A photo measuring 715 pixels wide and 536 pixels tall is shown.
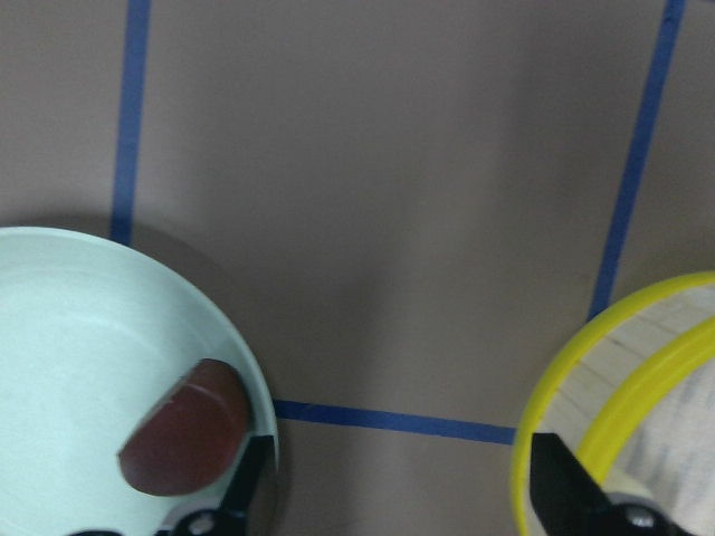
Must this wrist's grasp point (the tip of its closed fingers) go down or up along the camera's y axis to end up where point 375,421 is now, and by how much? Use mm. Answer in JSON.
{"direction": "down", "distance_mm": 22}

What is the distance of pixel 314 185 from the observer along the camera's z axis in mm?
246

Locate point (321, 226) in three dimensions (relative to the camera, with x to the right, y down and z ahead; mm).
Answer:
(-20, -20, 250)

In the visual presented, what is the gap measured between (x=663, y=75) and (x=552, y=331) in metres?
0.136

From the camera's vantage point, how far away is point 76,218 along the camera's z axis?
24.0 cm

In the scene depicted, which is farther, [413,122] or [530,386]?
[530,386]

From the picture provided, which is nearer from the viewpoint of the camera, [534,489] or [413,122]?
[534,489]

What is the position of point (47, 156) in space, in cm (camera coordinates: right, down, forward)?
(-14.3, -5.0, 23.5)

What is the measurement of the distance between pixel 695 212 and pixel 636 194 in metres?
0.034

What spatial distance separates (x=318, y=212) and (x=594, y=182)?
0.138 meters

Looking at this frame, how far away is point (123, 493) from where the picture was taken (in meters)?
0.264

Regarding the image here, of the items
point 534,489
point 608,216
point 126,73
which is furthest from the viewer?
point 608,216

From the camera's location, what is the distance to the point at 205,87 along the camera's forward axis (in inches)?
9.24

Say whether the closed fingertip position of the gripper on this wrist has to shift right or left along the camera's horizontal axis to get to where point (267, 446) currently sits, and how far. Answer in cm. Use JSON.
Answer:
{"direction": "left", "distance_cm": 3.8}

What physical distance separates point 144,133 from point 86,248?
0.191 ft

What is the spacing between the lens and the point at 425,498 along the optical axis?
28.0cm

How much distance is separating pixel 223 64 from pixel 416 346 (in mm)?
163

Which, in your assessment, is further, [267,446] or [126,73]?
[126,73]

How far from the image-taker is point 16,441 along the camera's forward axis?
25.4 cm

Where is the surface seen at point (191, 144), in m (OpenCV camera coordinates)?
(-0.079, -0.057, 0.239)

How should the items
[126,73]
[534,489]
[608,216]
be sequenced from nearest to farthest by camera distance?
1. [534,489]
2. [126,73]
3. [608,216]

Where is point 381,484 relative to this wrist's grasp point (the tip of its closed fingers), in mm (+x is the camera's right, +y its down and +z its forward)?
(-2, 58, 116)

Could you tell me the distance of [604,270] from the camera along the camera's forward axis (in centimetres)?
26.5

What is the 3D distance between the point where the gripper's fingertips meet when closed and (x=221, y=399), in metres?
0.097

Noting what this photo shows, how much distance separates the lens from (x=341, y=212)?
25.0 centimetres

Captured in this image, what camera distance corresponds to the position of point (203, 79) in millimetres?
234

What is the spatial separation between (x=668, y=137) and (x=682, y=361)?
116 mm
